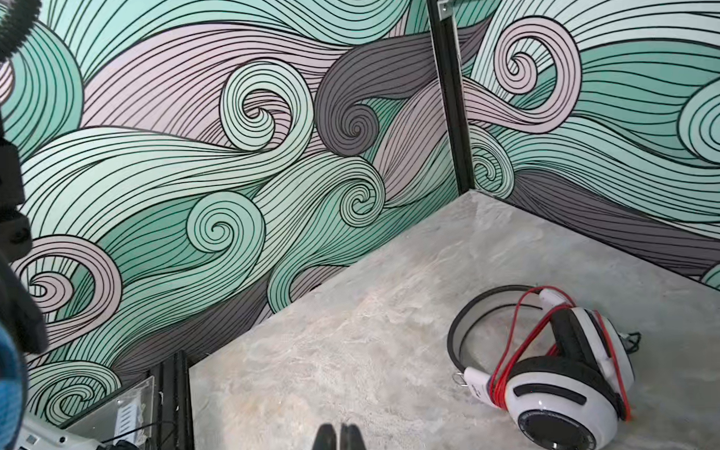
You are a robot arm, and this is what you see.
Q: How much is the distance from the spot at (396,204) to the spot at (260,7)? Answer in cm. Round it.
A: 46
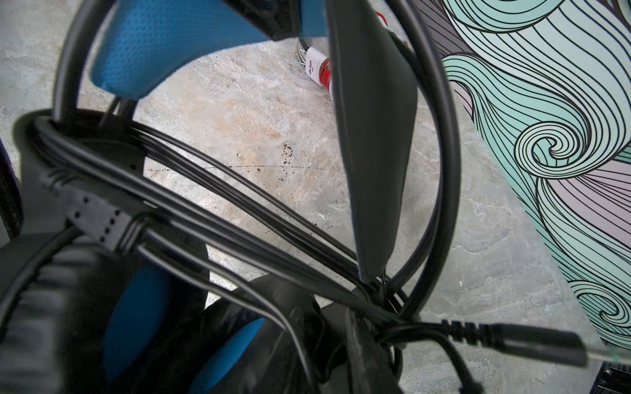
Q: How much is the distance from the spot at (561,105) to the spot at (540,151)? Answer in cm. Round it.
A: 8
